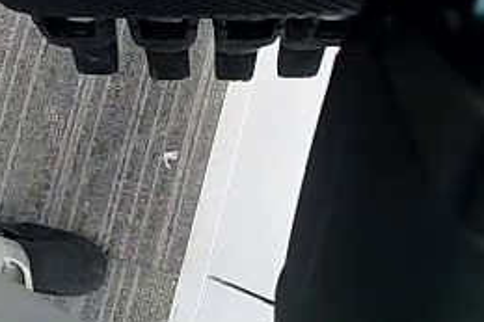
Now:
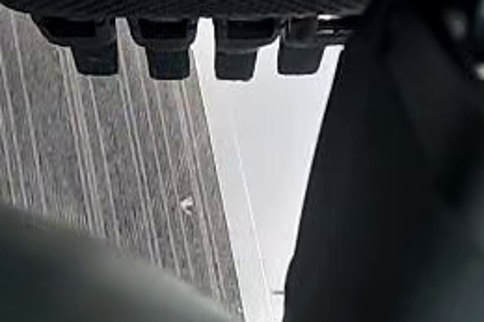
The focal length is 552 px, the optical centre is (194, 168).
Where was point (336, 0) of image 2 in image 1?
on the gripper
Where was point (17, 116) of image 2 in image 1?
out of view
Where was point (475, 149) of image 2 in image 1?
on the gripper
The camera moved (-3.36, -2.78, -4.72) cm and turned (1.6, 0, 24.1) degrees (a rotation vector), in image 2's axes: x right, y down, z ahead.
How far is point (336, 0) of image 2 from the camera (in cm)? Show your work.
In image 1: it moves with the camera, so can't triangulate
Estimated depth ≈ 6.7 cm
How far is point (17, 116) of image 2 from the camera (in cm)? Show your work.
In image 1: out of view, so can't triangulate
Estimated depth ≈ 65.1 cm
